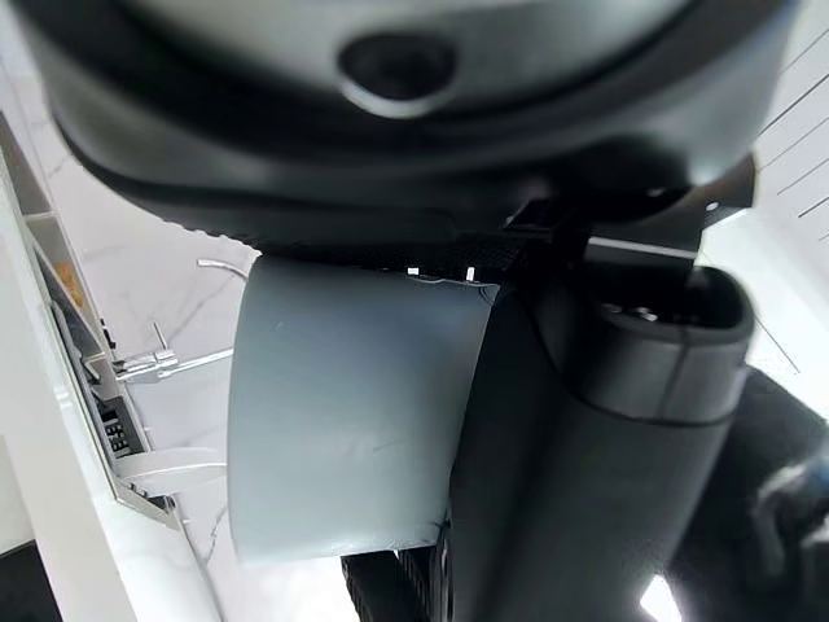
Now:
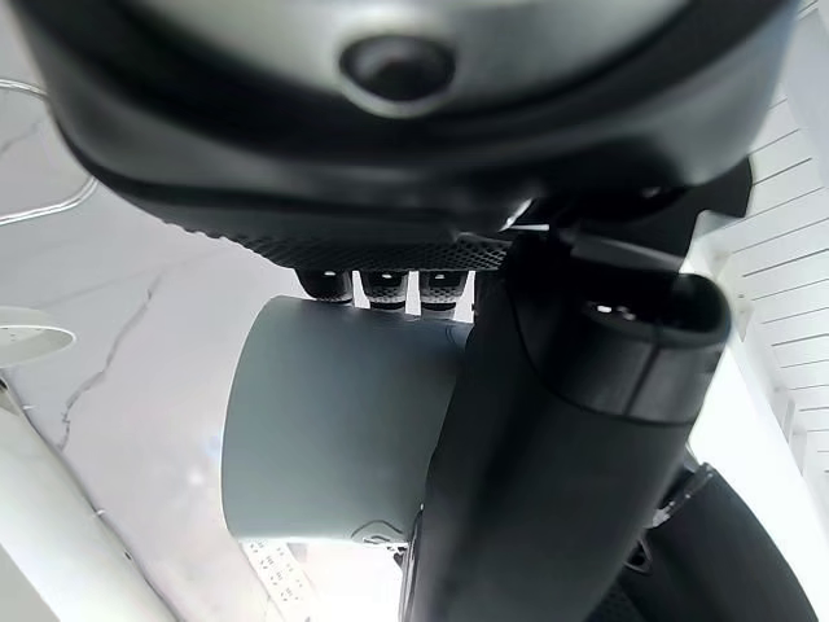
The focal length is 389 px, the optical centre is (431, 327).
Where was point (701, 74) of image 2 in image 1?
on the gripper
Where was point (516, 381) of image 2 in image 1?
on the gripper
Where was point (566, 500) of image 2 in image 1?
on the gripper
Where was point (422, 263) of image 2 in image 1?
on the gripper
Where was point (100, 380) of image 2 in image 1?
hidden
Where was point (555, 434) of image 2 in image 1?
on the gripper
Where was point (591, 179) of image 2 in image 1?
on the gripper
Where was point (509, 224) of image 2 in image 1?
on the gripper
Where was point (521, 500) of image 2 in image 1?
on the gripper
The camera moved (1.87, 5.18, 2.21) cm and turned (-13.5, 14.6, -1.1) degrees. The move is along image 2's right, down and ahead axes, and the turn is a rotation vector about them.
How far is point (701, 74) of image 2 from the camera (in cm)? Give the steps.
Same point in image 1: it moves with the camera, so can't triangulate
Depth ≈ 4.2 cm
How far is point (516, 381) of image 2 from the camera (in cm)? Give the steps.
Same point in image 1: it moves with the camera, so can't triangulate
Depth ≈ 6.1 cm
